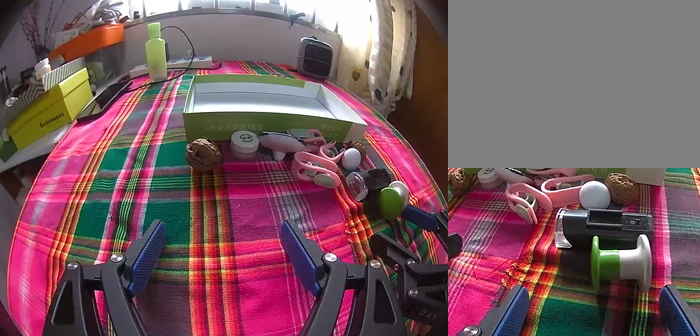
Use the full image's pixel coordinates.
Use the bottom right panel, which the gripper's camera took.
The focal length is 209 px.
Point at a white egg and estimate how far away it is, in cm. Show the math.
Location: (594, 196)
Endpoints: (578, 195), (609, 194)
Size in pixels = √((609 - 578)² + (195 - 194)²) = 31 px
Real size ≈ 2.5 cm
Distance = focal length · real size / size in pixels = 209 · 2.5 / 31 = 16.9 cm
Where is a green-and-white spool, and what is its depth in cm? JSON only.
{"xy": [620, 264], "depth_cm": 11.0}
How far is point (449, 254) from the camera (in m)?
0.13
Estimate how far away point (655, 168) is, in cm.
18.1
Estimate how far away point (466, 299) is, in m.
0.12
